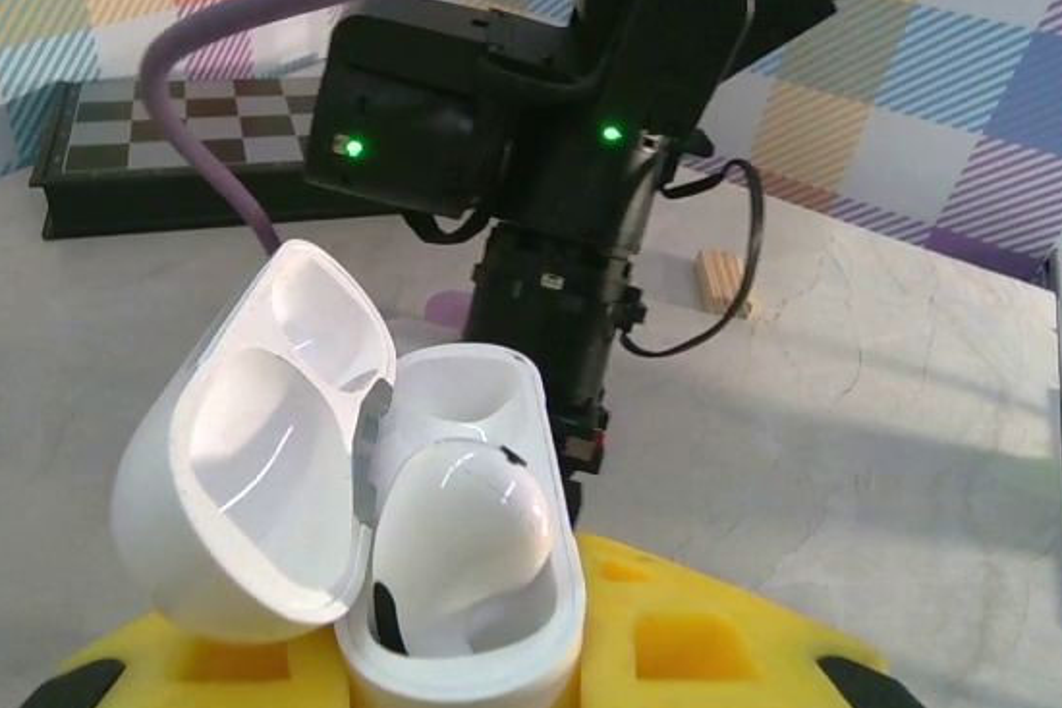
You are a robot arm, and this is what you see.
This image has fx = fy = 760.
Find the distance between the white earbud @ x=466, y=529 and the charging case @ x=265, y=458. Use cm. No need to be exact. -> roughly 2 cm
